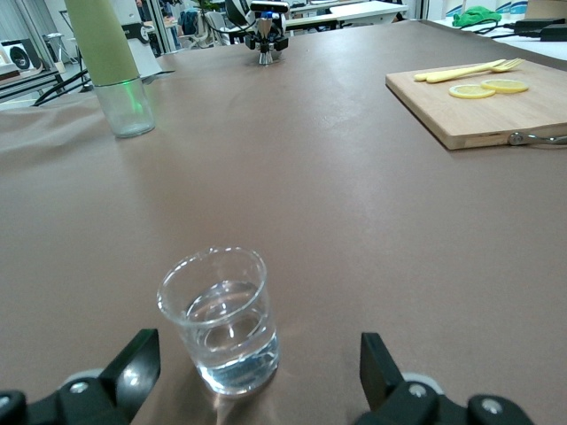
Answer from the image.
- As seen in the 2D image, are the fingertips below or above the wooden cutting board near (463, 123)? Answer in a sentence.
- The fingertips appear below the wooden cutting board near (463, 123) in the 2D image.
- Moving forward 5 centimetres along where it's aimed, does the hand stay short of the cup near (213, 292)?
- no
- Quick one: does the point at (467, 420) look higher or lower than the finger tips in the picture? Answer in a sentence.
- The point at (467, 420) is lower in the picture.
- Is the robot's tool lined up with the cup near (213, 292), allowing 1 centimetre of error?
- no
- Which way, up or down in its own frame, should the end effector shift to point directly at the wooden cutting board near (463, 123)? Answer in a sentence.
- It's up in the gripper's frame.
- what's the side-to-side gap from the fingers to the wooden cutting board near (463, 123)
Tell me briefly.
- Close to 21.2 centimetres to the right.
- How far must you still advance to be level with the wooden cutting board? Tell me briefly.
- Looks like 23.2 centimetres.
